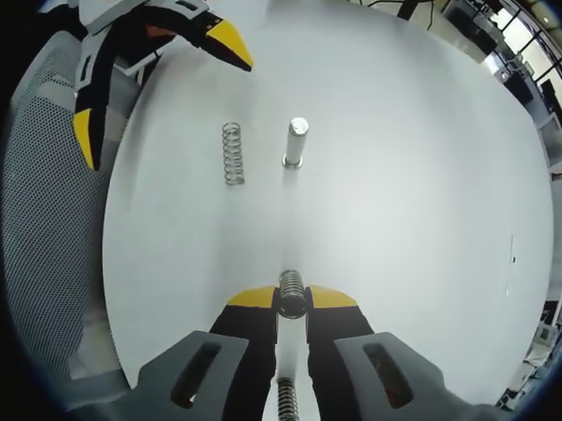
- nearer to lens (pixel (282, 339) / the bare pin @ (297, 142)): The bare pin @ (297, 142)
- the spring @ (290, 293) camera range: 11.1 cm
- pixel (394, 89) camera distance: 17.3 cm
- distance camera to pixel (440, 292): 14.2 cm
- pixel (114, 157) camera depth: 15.9 cm
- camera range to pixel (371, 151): 16.0 cm
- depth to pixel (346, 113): 16.6 cm
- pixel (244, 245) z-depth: 14.8 cm
